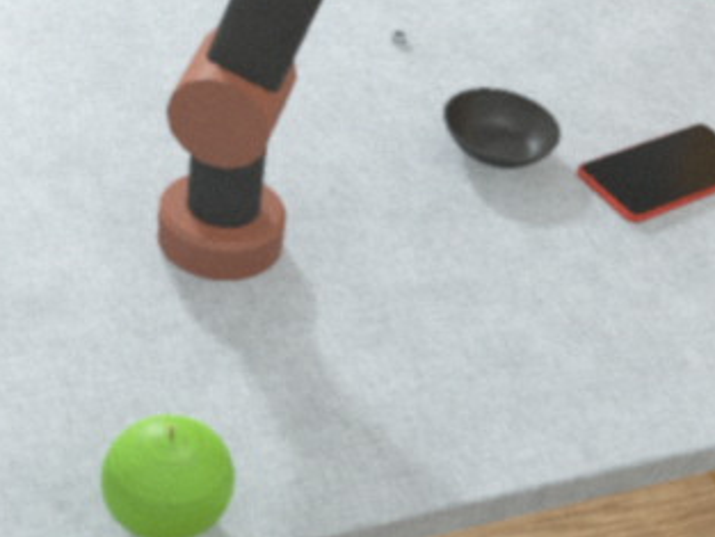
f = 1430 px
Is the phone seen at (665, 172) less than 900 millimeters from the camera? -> Nope
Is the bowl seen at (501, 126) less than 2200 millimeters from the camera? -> Yep
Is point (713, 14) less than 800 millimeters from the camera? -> Nope
